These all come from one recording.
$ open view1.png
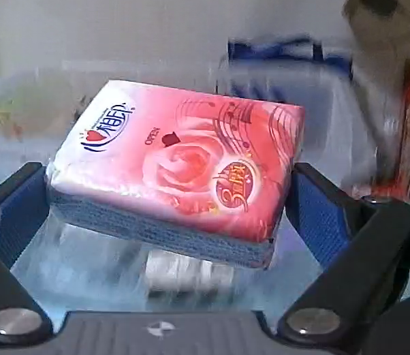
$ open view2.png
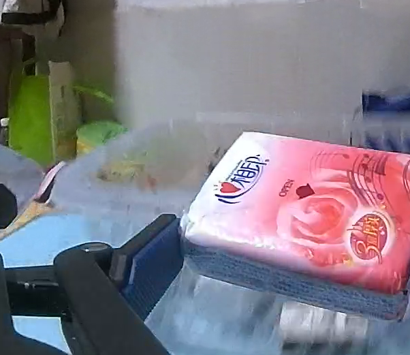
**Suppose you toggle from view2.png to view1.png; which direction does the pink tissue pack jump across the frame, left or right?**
Left.

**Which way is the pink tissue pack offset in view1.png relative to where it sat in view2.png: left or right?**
Left.

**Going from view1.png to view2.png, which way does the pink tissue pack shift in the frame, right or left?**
Right.

